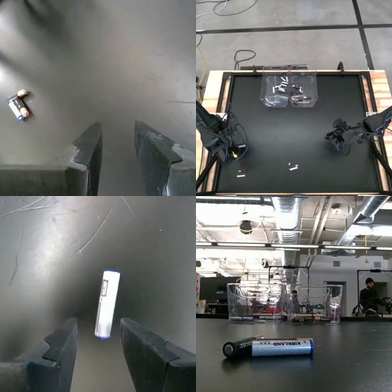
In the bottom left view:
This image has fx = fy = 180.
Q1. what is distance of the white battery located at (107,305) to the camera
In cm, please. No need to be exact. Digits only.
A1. 12

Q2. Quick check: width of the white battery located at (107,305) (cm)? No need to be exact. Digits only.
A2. 1

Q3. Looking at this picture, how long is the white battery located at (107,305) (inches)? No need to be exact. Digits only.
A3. 2

